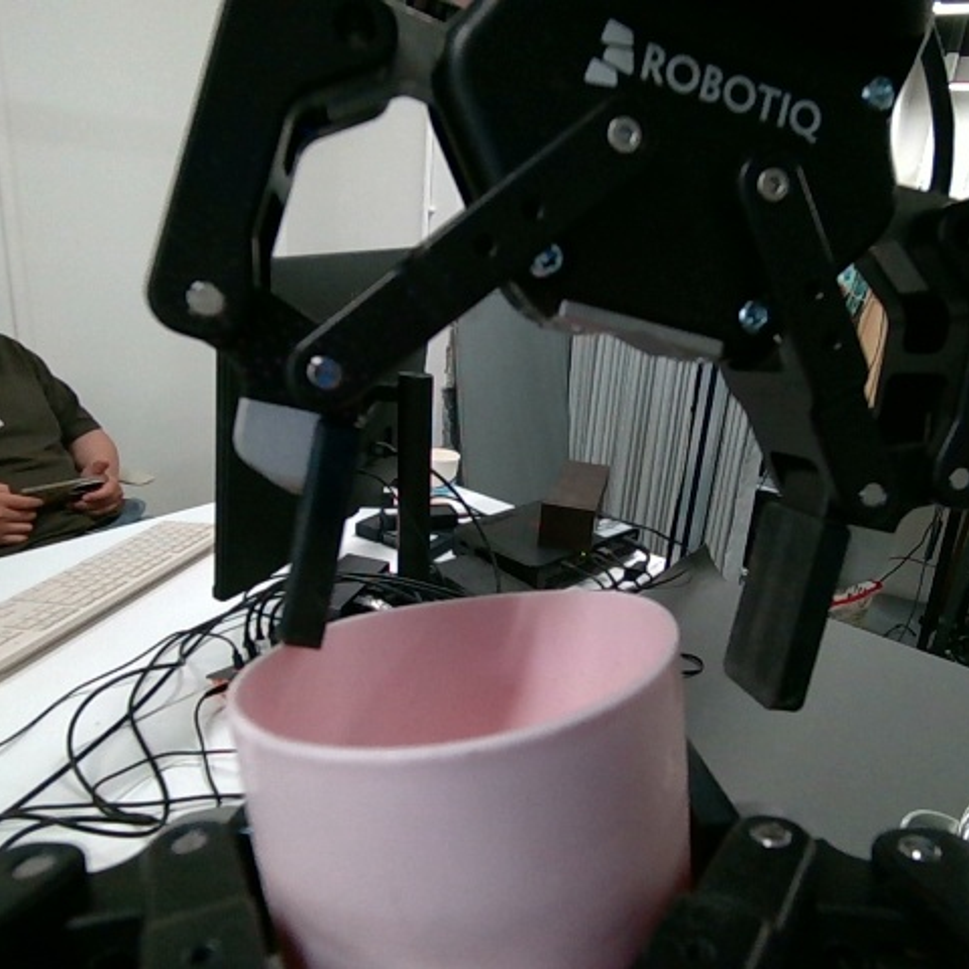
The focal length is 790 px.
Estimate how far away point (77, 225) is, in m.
2.045
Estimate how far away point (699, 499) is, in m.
1.218
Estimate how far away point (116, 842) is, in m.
0.645
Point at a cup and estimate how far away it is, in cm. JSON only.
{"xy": [467, 776], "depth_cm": 8.8}
